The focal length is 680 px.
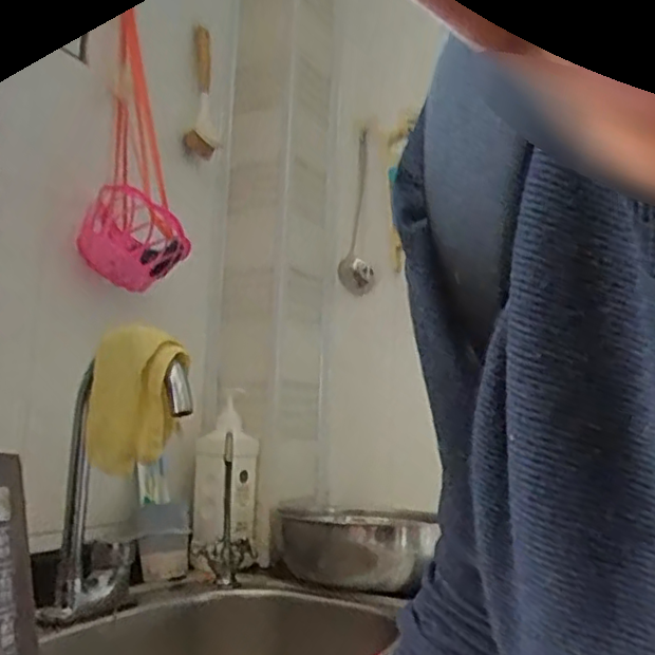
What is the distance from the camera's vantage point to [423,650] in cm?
36.3

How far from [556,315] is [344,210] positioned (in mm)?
1221

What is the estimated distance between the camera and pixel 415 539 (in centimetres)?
100.1

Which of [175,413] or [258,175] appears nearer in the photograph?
[175,413]

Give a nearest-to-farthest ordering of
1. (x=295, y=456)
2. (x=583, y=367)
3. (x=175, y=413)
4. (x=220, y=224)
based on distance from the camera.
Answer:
1. (x=583, y=367)
2. (x=175, y=413)
3. (x=295, y=456)
4. (x=220, y=224)

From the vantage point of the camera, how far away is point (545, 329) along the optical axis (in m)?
0.203

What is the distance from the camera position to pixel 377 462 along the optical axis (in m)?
1.305

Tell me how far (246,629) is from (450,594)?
0.721 metres

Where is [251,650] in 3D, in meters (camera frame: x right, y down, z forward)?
(-0.108, 0.463, 0.978)

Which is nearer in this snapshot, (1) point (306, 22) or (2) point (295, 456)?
(2) point (295, 456)

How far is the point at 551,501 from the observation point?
7.87 inches

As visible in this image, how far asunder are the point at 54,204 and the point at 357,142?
2.111 ft

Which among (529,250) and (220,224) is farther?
(220,224)

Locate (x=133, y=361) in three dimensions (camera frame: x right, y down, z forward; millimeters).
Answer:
(-206, 37, 726)

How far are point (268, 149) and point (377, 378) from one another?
583 mm

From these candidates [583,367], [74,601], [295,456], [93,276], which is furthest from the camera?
[295,456]

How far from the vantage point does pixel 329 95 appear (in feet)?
4.728

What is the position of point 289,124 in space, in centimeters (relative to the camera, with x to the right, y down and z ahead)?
(-7.3, -39.7, 133.2)

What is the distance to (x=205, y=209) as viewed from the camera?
4.344 feet

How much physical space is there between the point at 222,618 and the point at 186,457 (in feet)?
0.843

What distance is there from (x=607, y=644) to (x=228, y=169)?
4.295 ft

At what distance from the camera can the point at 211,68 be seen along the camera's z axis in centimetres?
140.2

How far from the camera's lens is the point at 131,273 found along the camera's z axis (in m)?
1.033
